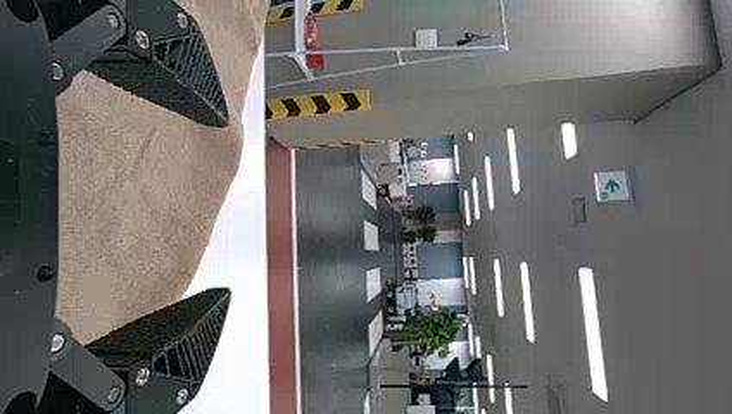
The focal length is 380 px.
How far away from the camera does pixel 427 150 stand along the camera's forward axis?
11244 millimetres

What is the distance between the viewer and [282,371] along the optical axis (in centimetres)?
270.0

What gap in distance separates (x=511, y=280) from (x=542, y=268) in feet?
6.807

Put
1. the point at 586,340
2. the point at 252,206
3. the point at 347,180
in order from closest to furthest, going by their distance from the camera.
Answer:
the point at 252,206, the point at 586,340, the point at 347,180

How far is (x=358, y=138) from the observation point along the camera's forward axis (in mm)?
2929

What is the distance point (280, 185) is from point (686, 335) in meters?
2.947

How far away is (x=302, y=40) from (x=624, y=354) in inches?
138.26

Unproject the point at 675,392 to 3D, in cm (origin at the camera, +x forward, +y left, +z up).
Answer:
(251.9, -206.0, -126.8)

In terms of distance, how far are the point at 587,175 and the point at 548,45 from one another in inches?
78.38

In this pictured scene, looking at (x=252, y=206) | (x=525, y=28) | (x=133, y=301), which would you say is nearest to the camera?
(x=133, y=301)

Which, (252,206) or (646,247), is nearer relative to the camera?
(252,206)

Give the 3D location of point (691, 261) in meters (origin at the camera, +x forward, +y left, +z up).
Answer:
(2.294, -1.976, -0.346)

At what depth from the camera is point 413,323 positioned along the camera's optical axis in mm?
8947

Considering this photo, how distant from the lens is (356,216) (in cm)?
626.0

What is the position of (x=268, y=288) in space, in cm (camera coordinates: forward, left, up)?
(256.9, 70.7, -57.4)

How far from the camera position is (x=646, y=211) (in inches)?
107.15

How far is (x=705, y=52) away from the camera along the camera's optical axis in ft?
6.532

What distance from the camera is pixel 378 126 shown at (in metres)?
2.688

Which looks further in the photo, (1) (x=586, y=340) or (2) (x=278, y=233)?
(1) (x=586, y=340)

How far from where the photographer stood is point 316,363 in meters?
3.541

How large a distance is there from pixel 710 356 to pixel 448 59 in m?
2.337

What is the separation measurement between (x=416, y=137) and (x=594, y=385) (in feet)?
10.139

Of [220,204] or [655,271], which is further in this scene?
[655,271]
